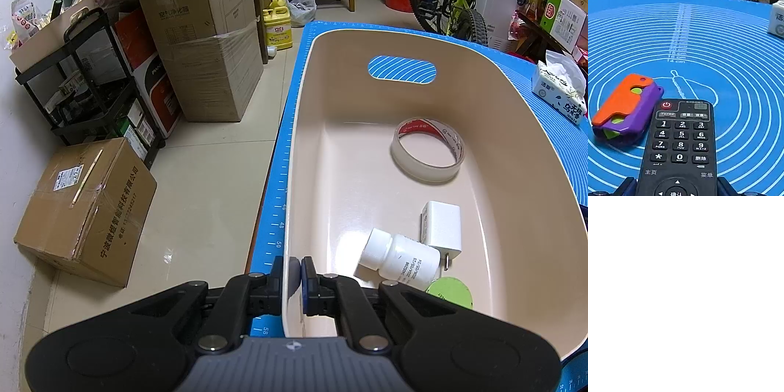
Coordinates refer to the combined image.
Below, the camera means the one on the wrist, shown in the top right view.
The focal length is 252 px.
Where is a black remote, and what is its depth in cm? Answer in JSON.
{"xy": [678, 168], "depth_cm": 14.1}
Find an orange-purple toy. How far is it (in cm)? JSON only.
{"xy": [627, 108], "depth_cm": 19.5}
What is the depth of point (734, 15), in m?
0.40
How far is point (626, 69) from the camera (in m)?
0.27
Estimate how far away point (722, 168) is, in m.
0.18
